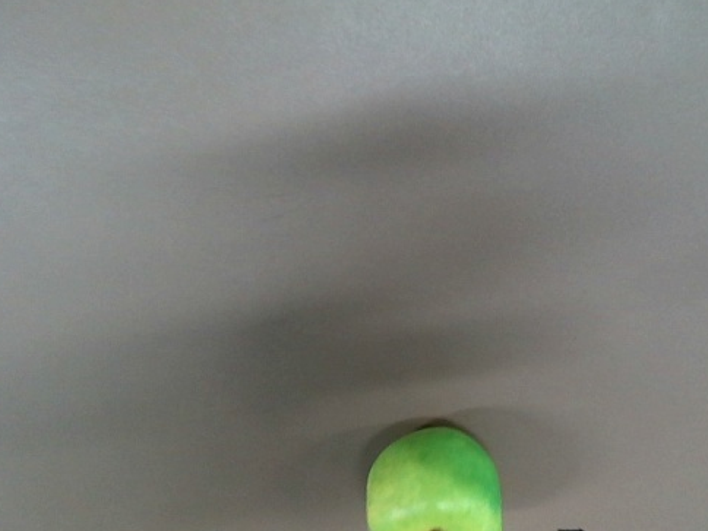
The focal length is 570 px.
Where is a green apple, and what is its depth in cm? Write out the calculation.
Location: (432, 487)
Endpoints: (367, 501), (501, 501)
Apparent size = 501 - 367 = 134 px
Physical size ≈ 7.3 cm
Depth = focal length × physical size / apparent size = 570 × 7.3 / 134 = 31.1 cm
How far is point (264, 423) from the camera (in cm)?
35.4
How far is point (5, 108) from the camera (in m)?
0.28
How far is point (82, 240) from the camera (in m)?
0.31
